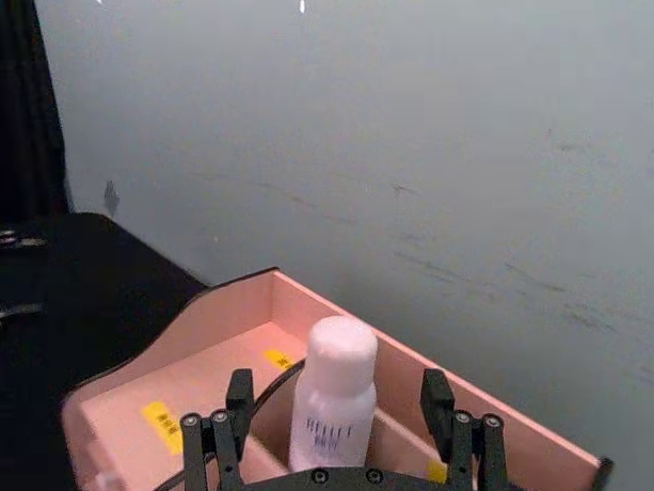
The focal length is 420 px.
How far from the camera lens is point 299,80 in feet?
1.334

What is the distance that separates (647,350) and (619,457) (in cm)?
8.8

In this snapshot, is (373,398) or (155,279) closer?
(373,398)

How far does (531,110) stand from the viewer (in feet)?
0.923

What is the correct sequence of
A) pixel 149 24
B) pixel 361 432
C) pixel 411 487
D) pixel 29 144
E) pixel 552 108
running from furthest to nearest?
pixel 29 144, pixel 149 24, pixel 552 108, pixel 361 432, pixel 411 487

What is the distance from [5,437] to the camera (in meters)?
0.350

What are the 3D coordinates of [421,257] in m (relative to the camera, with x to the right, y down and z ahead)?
(0.083, 0.011, 0.368)

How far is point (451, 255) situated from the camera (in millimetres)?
349

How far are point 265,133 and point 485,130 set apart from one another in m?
0.242

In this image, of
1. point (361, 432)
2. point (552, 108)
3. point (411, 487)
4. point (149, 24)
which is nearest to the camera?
point (411, 487)

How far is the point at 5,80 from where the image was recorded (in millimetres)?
786

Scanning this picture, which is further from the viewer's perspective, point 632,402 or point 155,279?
point 155,279

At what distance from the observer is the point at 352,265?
424 millimetres

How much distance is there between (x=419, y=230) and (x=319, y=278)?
141 mm

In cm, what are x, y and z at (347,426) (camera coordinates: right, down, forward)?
(1.0, 9.0, 20.9)

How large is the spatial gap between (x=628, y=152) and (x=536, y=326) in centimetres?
13.5

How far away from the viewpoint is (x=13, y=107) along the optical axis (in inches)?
31.55

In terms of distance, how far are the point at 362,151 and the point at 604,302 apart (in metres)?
0.220

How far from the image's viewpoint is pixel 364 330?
211 mm

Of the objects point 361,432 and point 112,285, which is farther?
point 112,285

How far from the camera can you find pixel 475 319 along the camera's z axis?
13.76 inches

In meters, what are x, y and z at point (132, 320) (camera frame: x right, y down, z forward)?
(-0.244, 0.095, 0.520)

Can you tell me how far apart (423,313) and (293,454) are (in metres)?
0.190
